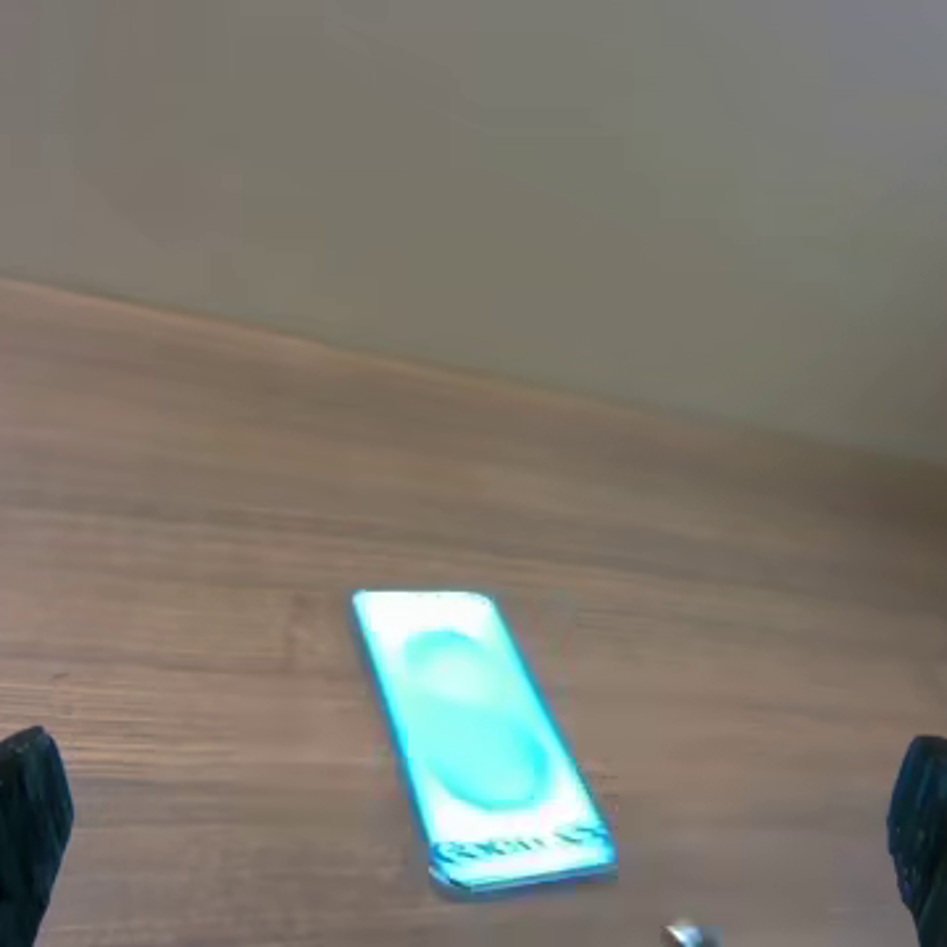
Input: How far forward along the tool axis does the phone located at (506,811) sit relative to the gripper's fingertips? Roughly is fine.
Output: About 6 in, forward only.
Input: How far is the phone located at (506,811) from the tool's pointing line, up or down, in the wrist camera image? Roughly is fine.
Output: 7 in down.
